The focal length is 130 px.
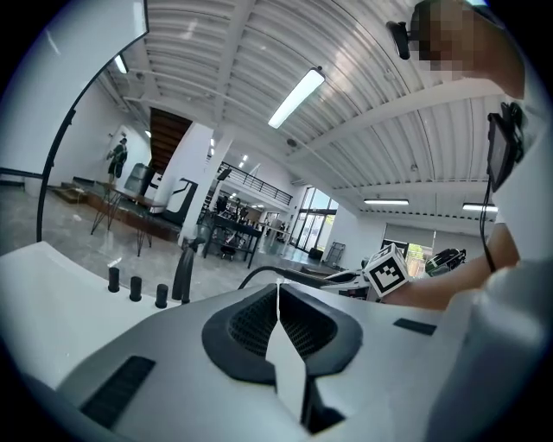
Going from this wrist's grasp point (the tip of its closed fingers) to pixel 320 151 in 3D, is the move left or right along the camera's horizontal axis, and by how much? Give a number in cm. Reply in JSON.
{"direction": "right", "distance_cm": 93.6}

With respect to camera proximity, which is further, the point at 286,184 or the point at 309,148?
the point at 286,184

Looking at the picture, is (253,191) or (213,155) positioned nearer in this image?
(213,155)

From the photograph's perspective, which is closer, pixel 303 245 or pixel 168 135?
pixel 168 135

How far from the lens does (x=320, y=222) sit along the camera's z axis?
4909mm

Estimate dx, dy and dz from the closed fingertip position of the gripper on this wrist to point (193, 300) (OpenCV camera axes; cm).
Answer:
(-91.4, 80.4, 100.5)

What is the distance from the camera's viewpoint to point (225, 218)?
7.926ft

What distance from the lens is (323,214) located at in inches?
194.06

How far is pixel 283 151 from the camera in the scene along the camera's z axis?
310.5cm

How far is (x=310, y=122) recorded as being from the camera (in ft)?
6.27

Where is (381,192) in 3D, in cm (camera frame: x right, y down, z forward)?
(262.1, -72.8, 277.2)

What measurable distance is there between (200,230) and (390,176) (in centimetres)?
440.0

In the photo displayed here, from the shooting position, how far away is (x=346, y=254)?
451.8 cm

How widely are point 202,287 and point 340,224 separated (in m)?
4.96

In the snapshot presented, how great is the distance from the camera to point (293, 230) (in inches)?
203.39

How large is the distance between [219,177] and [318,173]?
2736mm

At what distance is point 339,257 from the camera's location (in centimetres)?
463.8

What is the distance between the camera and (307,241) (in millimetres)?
4995

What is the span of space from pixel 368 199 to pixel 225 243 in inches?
148.14

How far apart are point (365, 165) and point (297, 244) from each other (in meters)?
3.65

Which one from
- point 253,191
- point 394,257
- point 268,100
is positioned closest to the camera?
point 394,257

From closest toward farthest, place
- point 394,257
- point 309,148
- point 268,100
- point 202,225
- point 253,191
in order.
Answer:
1. point 394,257
2. point 268,100
3. point 309,148
4. point 202,225
5. point 253,191

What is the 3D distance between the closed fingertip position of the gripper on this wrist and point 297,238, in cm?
510.6

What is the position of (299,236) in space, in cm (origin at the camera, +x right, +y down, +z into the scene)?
(83.8, 65.0, 510.4)

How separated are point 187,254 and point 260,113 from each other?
9.034ft

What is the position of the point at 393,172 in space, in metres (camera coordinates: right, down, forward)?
(2.412, -1.017, 2.112)

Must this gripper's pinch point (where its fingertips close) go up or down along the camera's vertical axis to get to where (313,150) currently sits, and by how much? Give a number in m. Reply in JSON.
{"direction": "up", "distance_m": 1.472}
